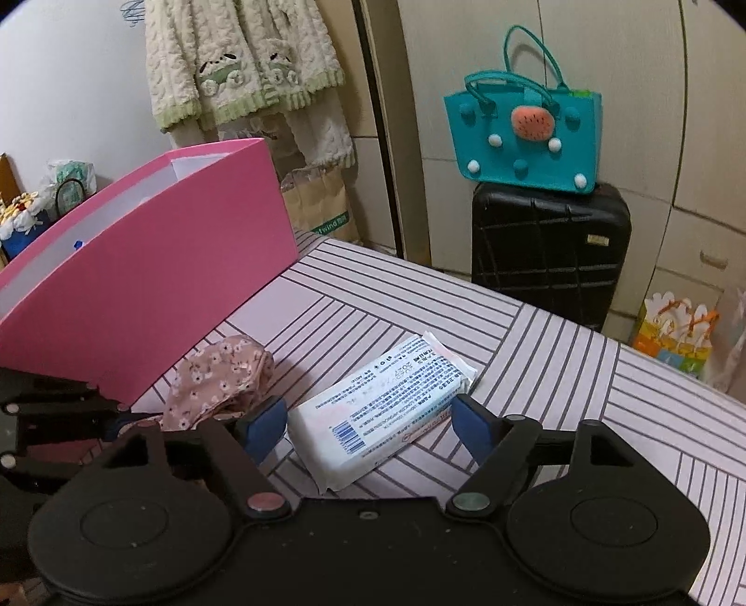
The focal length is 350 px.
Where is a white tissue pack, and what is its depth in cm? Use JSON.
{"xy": [343, 432], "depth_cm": 13.9}
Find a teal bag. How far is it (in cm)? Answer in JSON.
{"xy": [516, 131], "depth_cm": 52.8}
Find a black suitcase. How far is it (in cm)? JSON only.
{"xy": [553, 251], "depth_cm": 63.5}
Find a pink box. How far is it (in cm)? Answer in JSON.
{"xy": [192, 232], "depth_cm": 20.6}
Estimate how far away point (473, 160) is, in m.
0.648
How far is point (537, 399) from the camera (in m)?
0.163
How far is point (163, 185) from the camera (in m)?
0.339
